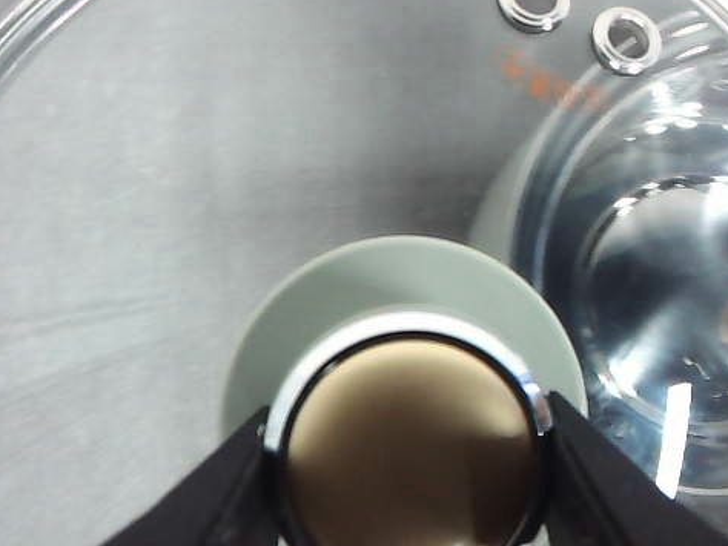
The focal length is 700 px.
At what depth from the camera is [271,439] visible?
0.317 ft

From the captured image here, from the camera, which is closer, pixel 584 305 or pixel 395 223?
pixel 584 305

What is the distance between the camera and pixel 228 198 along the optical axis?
1.385 ft

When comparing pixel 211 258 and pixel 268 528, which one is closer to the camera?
pixel 268 528

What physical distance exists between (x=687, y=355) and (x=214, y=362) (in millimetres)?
264

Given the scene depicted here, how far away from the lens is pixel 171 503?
0.265 ft

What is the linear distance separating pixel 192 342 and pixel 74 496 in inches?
4.04

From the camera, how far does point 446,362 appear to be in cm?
9.5

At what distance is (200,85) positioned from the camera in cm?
43.2

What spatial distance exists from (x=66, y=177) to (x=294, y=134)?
13.5 cm

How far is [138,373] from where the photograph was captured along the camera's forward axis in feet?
1.351

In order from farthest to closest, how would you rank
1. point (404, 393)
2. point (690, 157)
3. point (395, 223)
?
1. point (395, 223)
2. point (690, 157)
3. point (404, 393)

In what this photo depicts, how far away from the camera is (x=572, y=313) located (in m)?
0.366

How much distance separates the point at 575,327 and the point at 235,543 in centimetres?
31.1

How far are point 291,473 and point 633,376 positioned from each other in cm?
31.5

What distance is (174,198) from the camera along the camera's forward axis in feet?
1.391

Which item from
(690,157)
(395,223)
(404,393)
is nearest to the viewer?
(404,393)

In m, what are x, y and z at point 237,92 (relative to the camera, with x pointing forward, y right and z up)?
(0.430, -0.077, 0.110)

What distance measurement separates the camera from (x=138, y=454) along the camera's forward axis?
1.331 ft

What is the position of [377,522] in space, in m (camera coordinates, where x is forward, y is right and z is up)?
(0.093, 0.002, -0.033)

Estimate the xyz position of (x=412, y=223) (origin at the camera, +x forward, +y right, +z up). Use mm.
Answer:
(414, 29, 30)

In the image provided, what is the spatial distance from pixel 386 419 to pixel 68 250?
1.225 ft

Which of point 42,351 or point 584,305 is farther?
point 42,351
